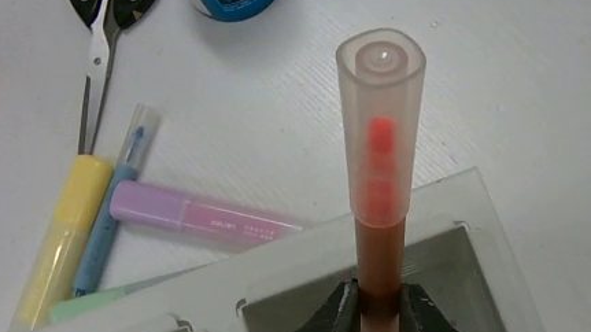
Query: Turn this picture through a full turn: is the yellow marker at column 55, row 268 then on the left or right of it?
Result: left
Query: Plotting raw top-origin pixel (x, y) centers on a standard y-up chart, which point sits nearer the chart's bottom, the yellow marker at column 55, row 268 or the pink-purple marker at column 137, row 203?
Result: the pink-purple marker
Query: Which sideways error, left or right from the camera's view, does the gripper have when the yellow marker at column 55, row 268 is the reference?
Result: right
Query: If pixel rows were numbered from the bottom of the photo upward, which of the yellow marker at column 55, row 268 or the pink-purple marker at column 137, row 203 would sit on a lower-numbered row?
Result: the yellow marker
